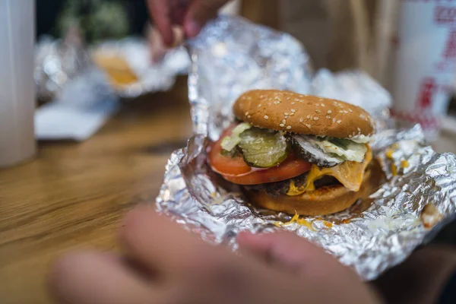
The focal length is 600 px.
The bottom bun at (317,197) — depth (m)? about 0.460 meters
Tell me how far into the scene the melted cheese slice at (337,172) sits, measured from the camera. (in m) about 0.460 meters
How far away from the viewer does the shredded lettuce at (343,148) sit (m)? about 0.463 meters
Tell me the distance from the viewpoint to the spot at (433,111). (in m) about 0.632 meters
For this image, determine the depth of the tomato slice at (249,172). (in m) about 0.466 meters
